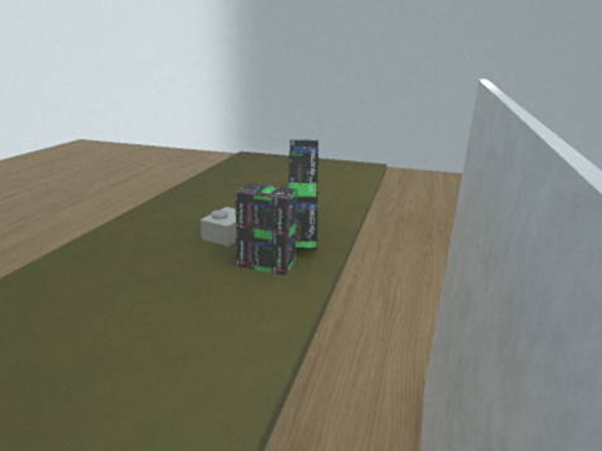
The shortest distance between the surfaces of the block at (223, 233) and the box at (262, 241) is 6 cm.
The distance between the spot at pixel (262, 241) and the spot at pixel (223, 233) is 15 cm.
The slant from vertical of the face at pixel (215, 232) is 0°.
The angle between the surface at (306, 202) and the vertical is 34°.
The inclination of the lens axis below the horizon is 22°.
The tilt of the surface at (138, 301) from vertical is 90°.
